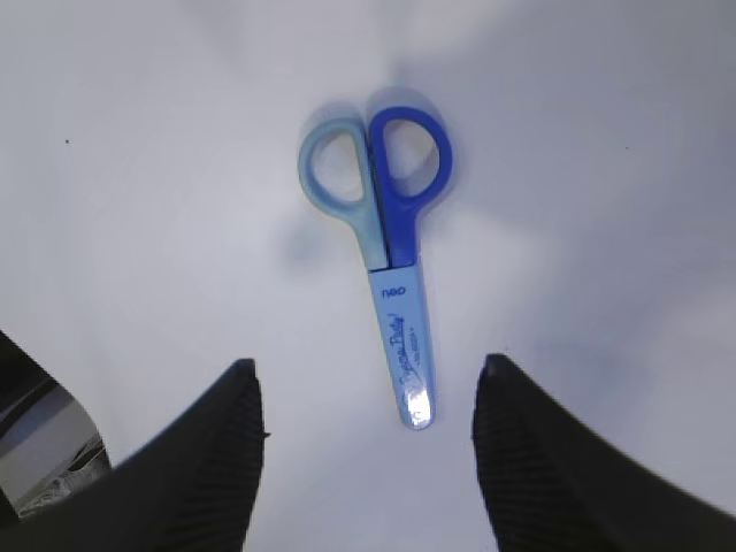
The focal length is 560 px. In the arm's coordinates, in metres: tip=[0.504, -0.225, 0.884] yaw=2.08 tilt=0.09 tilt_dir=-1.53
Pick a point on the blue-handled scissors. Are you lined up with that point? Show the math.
Blue-handled scissors: pixel (390, 246)
Going straight down, the gripper lands at: (379, 235)
Gap right in the picture ≈ 0.003 m
Gap up in the picture ≈ -0.004 m
Picture right, in the arm's axes = (cos(yaw), sin(yaw)) = (cos(2.08), sin(2.08)) = (-0.487, 0.873)
Picture up, in the arm's axes = (-sin(yaw), cos(yaw)) = (-0.873, -0.487)
Move = gap right × picture right + gap up × picture up = 0.003 × (-0.487, 0.873) + (-0.004) × (-0.873, -0.487) = (0.002, 0.005) m
Goal = tip + move = (0.504, -0.225) + (0.002, 0.005) = (0.506, -0.220) m
Distance to move = √(0.002² + 0.005²) = 0.005 m
Lined up (within 0.02 m)? 0.005 < 0.02, so yes
